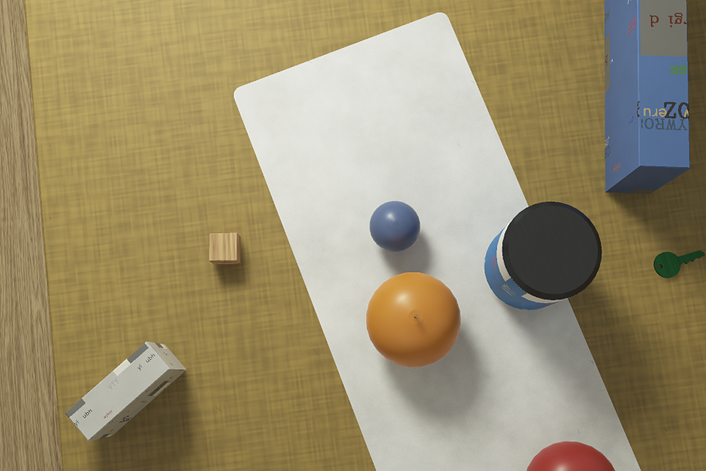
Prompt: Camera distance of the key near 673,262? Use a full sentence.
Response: The key near 673,262 lies at roughly 0.783 metres from the camera.

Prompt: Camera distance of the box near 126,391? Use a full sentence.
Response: The box near 126,391 lies at roughly 0.706 metres from the camera.

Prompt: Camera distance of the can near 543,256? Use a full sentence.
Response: The can near 543,256 lies at roughly 0.676 metres from the camera.

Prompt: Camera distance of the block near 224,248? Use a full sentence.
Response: The block near 224,248 lies at roughly 0.768 metres from the camera.

